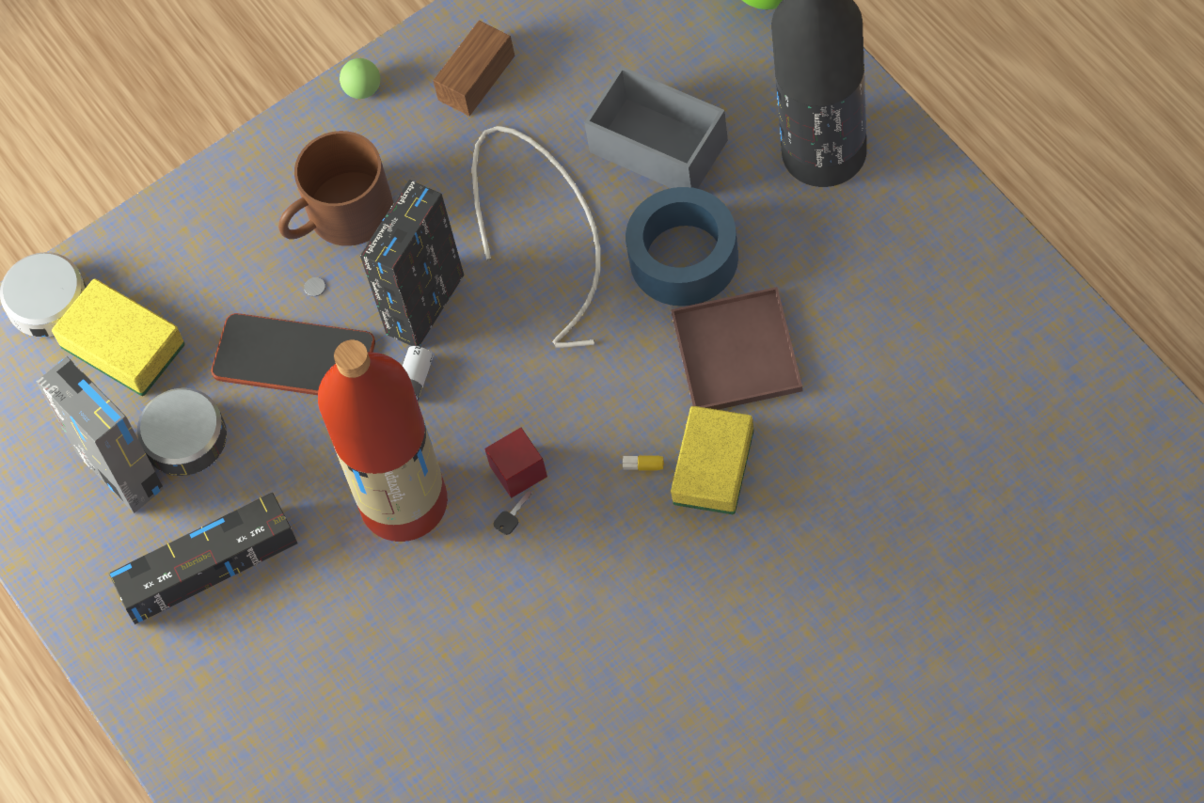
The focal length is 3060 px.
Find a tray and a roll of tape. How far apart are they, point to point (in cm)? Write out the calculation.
Tray: at (736, 350), depth ≈ 305.3 cm
Roll of tape: at (672, 215), depth ≈ 310.6 cm
Offset across the image ≈ 15.2 cm
Depth offset = 310.6 - 305.3 = 5.3 cm
Distance = √(offset across the image² + depth offset²) = √(15.2² + 5.3²) = 16.1 cm
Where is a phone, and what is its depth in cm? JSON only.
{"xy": [279, 352], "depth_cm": 309.5}
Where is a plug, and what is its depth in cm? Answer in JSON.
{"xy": [643, 463], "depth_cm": 299.4}
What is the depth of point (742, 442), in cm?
297.5
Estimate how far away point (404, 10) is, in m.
4.27
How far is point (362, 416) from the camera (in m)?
2.78
